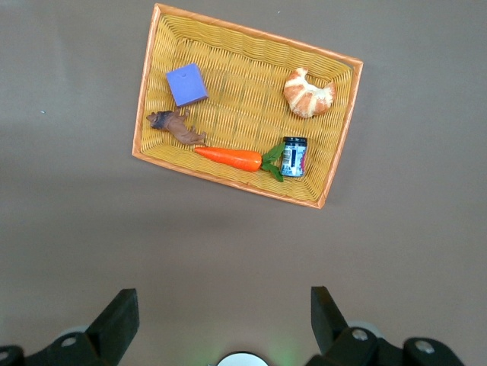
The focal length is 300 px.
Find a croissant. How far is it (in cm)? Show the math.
Location: (308, 101)
Edges: (285, 82), (329, 106)
Apparent span = √((329 − 285)² + (106 − 82)²) = 50 px
True span ≈ 9.7 cm
Distance = focal length × true span ÷ apparent span = 300 × 9.7 ÷ 50 = 58.2 cm
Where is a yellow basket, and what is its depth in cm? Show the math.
Location: (246, 64)
Edges: (141, 80), (345, 135)
Apparent span = √((345 − 141)² + (135 − 80)²) = 211 px
True span ≈ 39.8 cm
Distance = focal length × true span ÷ apparent span = 300 × 39.8 ÷ 211 = 56.6 cm
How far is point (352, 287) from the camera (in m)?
0.669
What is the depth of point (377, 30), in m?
0.578
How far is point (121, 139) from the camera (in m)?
0.632
